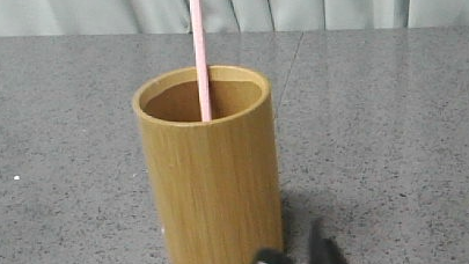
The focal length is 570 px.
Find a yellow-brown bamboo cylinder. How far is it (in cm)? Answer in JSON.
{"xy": [212, 169], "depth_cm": 31.9}
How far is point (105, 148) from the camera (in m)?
0.547
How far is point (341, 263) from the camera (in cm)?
10.3
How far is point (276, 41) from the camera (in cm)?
75.1
